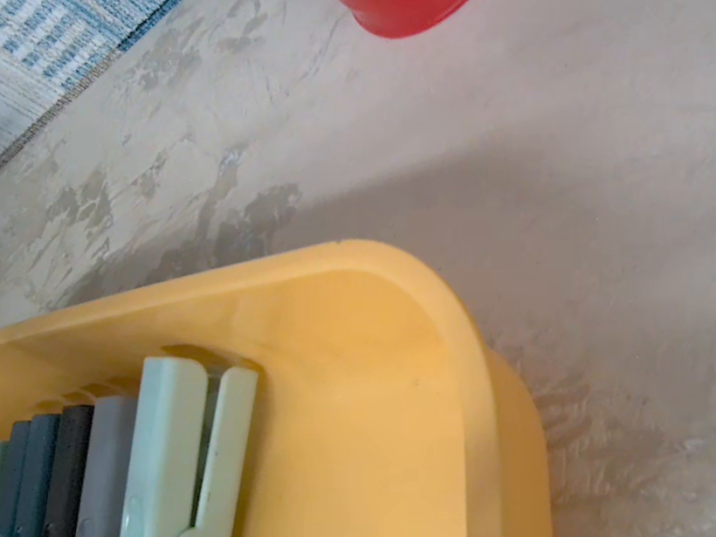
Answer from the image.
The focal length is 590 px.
Guess how far the spot at pixel (438, 428) is from the lens. No need to be exact.

roughly 20 centimetres

Is the spot at pixel (673, 530) less than 20 centimetres away from where the picture was taken? Answer yes or no.

yes

how far is the spot at pixel (582, 16) from the spot at pixel (630, 427) in real life
No need to be exact.

roughly 14 centimetres

Measure how far the spot at pixel (673, 530) and the spot at pixel (196, 262) are from each other. No need to be exact.

roughly 26 centimetres

Which has more distance from the camera: the spot at pixel (196, 262) or the spot at pixel (630, 427)?

the spot at pixel (196, 262)

I need to know: is the spot at pixel (582, 16) nearer the camera than the spot at pixel (649, 152) is? Answer yes or no.

no

How far off is the spot at pixel (429, 68) from whoever took this picture? No need to be exact.

roughly 26 centimetres

Give me the direct distance from the spot at pixel (429, 68) to the spot at pixel (649, 152). No need to be exact.

roughly 11 centimetres

